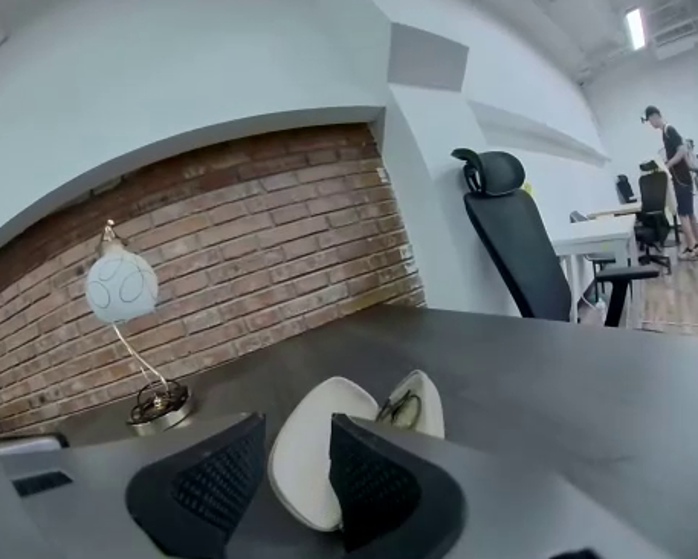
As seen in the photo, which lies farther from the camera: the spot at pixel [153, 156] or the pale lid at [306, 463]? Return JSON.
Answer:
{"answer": "spot at pixel [153, 156]"}
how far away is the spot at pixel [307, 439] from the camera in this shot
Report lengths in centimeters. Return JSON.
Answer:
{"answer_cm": 16.9}
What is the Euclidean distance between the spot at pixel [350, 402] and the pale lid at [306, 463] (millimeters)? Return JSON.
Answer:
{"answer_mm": 103}
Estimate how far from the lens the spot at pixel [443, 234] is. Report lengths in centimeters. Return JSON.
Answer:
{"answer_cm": 76.2}
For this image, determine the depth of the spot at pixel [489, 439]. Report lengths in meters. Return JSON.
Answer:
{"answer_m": 0.177}
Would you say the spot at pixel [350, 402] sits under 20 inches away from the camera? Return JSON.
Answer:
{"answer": true}
